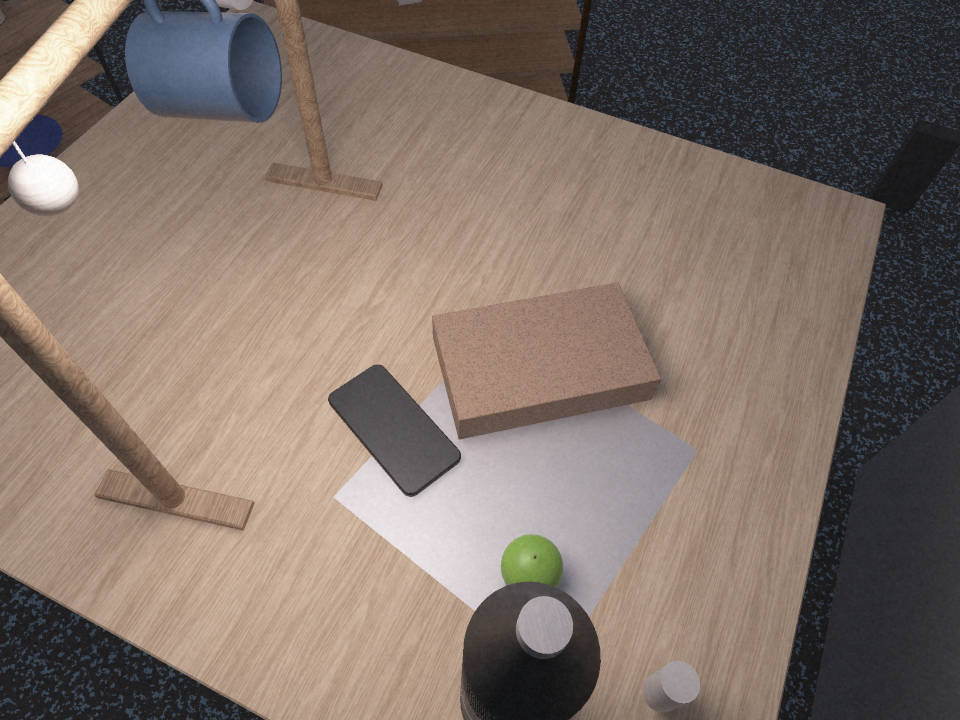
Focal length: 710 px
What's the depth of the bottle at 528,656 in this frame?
39.4 cm
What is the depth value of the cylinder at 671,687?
59.3 cm
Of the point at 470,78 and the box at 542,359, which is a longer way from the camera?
The point at 470,78
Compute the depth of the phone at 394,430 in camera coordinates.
78.0 cm
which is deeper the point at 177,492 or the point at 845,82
The point at 845,82
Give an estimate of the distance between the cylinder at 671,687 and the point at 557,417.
30.2 cm
